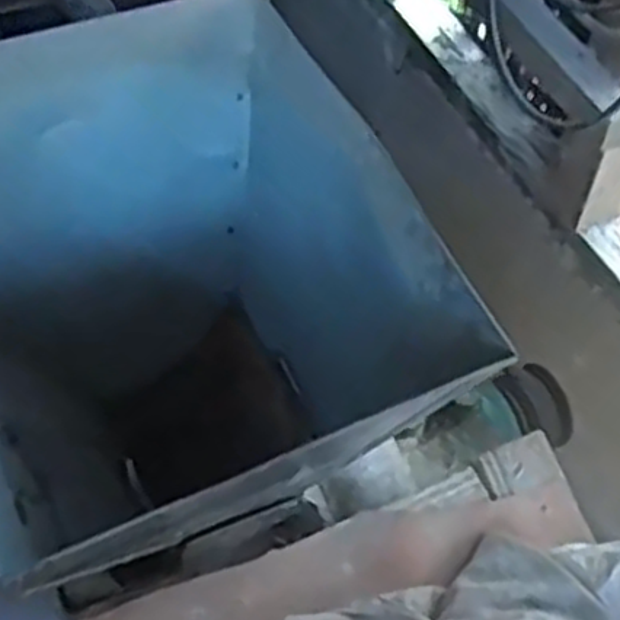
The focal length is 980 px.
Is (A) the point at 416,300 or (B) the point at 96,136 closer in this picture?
(A) the point at 416,300

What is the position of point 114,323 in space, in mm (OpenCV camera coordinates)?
(-123, 9, 621)

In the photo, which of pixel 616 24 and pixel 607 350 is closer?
pixel 616 24

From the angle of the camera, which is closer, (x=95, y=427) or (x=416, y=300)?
(x=416, y=300)

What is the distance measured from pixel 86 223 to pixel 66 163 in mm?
36

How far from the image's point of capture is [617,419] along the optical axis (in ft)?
4.361

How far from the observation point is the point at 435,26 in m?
1.573

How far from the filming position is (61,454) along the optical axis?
0.650m

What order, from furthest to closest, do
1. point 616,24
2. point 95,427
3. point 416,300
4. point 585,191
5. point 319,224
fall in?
point 585,191 → point 616,24 → point 95,427 → point 319,224 → point 416,300

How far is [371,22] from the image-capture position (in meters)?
1.733

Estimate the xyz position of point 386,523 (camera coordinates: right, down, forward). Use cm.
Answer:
(4.5, 12.6, 57.2)

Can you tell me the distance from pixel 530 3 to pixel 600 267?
0.364m

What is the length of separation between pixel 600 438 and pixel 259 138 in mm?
937

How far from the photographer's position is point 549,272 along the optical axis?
4.669ft

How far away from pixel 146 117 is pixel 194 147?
33 mm

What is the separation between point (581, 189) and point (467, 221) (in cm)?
26.0

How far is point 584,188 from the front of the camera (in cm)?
129.8

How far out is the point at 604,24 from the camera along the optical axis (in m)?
1.121

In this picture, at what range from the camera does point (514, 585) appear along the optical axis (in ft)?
1.796

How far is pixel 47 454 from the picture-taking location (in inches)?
25.38

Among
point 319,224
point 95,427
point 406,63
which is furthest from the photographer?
point 406,63

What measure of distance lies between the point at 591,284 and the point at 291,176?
89.6cm

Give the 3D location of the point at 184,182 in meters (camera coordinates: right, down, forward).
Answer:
(-0.074, -0.074, 0.583)
